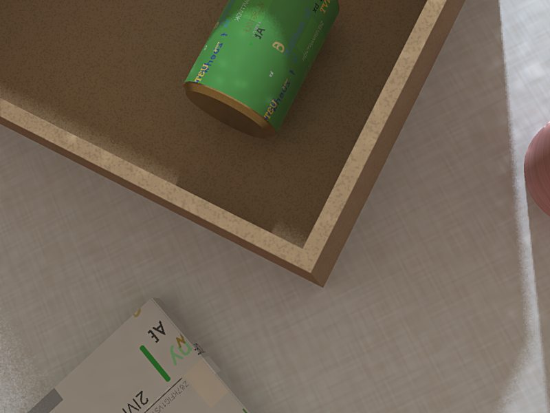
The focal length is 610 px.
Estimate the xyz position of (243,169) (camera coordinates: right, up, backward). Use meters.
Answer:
(-0.024, 0.028, -0.465)

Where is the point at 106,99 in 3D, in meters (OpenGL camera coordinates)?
(-0.134, 0.085, -0.487)

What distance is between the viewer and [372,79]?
1.527 feet

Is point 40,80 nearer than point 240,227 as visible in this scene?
No

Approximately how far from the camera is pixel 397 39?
46.9 centimetres

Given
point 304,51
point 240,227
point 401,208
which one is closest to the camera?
point 240,227

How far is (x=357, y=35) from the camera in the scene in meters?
0.47

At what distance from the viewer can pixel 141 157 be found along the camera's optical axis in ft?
1.56

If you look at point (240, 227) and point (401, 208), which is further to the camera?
point (401, 208)

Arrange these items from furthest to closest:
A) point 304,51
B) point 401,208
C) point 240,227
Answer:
point 401,208
point 304,51
point 240,227

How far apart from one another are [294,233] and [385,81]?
13.5 cm

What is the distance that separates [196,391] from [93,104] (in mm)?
237

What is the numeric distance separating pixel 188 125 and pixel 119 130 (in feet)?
0.18

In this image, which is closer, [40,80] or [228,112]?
[228,112]

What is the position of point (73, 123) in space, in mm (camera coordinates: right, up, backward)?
(-161, 66, -487)

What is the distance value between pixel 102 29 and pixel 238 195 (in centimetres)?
18.1

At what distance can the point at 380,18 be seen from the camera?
47.3 centimetres

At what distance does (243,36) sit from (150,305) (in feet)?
0.65

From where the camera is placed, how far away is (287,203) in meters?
0.46

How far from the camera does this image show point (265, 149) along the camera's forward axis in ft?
1.53

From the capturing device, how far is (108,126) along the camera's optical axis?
48.3 centimetres

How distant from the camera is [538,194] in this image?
426 millimetres

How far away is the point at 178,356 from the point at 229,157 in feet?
0.50
